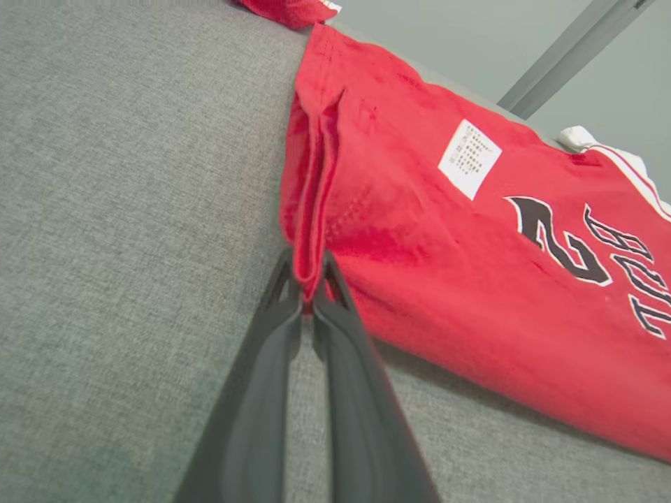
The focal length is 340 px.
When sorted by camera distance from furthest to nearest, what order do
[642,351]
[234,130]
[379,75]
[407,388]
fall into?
[379,75] > [642,351] > [234,130] > [407,388]

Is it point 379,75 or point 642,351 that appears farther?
point 379,75

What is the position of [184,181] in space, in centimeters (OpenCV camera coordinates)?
(-6.5, -3.0, 13.9)

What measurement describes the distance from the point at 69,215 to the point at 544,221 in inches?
10.16

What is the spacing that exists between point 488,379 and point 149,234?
14.8cm

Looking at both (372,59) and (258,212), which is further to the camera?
(372,59)

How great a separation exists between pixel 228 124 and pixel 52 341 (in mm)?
122

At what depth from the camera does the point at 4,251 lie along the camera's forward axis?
99 millimetres

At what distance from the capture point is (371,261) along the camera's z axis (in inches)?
5.73

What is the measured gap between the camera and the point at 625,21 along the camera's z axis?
0.521 metres

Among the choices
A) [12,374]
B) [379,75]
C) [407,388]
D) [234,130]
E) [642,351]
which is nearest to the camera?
[12,374]

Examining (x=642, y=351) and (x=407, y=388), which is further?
(x=642, y=351)

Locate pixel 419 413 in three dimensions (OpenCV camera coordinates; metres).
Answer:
(0.032, 0.062, 0.137)

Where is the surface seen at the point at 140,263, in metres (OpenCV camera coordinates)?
(-0.071, 0.004, 0.117)

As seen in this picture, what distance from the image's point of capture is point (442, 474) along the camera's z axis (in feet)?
0.429

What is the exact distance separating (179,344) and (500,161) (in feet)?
0.796

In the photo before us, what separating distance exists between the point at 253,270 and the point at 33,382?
0.258 feet

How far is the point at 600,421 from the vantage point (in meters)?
0.163

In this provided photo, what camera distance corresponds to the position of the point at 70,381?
94 millimetres

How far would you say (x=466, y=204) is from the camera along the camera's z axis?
0.198 metres

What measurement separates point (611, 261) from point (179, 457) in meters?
0.275

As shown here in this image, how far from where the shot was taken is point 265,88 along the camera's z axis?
19.2 centimetres

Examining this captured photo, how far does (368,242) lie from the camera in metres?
0.146
